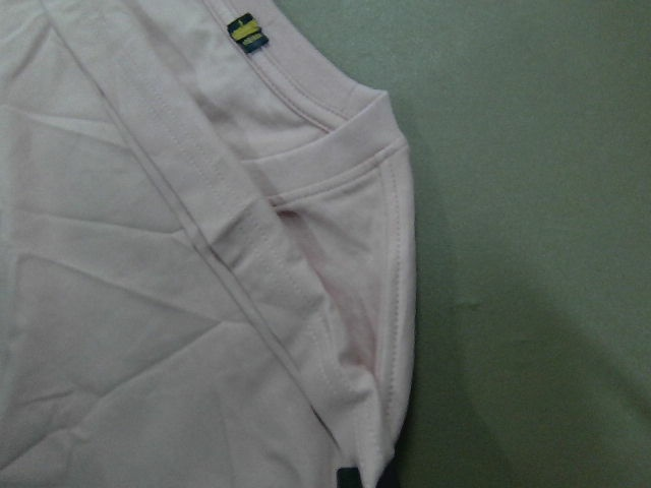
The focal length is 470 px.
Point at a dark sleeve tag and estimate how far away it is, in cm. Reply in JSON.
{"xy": [245, 31], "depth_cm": 19.7}
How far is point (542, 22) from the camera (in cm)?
18.0
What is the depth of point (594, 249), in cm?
16.6
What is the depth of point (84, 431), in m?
0.18
